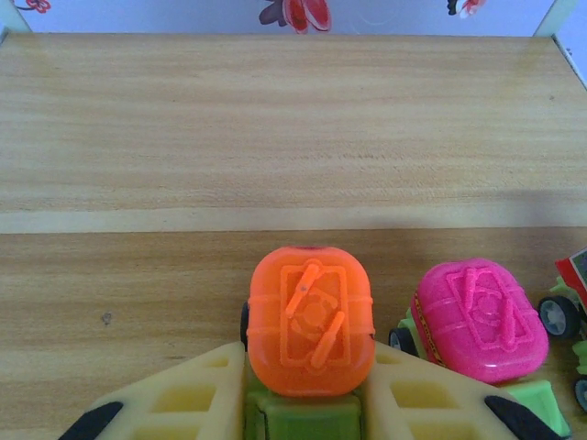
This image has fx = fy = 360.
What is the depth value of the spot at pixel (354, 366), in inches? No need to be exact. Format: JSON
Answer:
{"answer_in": 3}
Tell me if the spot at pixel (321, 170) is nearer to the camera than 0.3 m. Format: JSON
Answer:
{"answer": true}
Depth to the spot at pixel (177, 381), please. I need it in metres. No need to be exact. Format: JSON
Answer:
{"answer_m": 0.07}
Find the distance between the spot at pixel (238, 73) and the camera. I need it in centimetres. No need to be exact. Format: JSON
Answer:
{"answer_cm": 17}
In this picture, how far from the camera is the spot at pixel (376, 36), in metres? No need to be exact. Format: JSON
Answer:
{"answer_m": 0.19}
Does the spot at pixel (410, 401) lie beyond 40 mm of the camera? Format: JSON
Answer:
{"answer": true}
